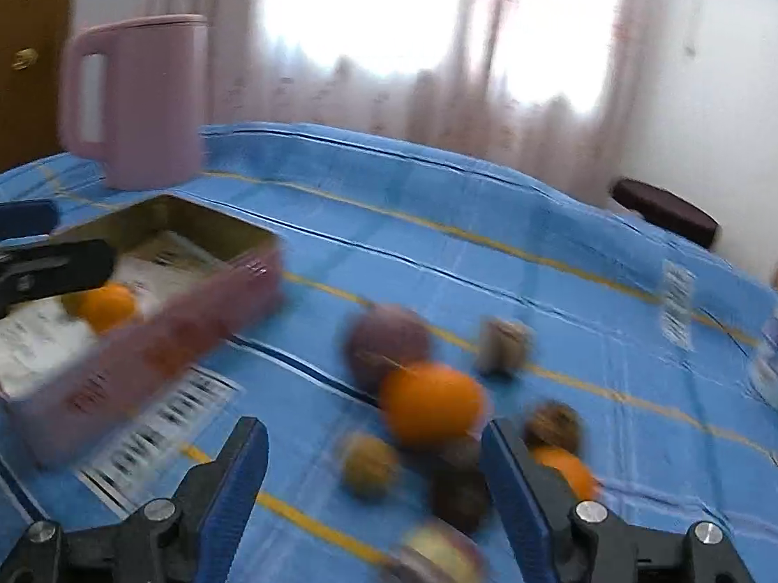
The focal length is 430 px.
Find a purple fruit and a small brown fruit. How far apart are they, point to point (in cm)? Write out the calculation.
Purple fruit: at (386, 338), depth ≈ 20.6 cm
Small brown fruit: at (369, 464), depth ≈ 17.2 cm
Difference in the image plane ≈ 5.2 cm
Depth difference = 20.6 − 17.2 = 3.4 cm
Distance = √(difference in the image plane² + depth difference²) = √(5.2² + 3.4²) = 6.2 cm
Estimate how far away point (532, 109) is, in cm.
162.4
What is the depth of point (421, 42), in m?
1.207
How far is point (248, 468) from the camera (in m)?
0.094
